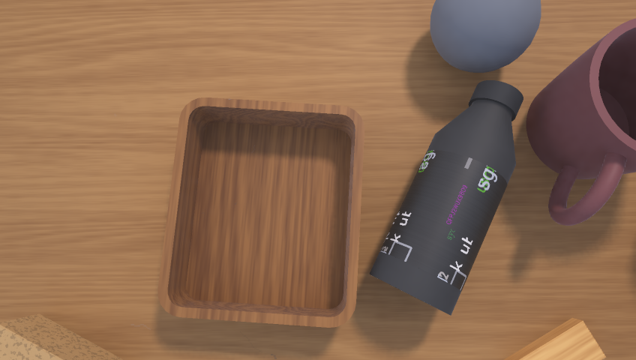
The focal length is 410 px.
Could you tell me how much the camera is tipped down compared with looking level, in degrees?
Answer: 80 degrees
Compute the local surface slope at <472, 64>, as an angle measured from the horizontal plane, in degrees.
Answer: 89 degrees
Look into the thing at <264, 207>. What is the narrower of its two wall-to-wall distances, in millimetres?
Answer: 102mm
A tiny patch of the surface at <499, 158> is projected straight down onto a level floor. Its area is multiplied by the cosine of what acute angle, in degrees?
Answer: 21 degrees
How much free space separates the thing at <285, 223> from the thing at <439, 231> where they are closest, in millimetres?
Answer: 8mm
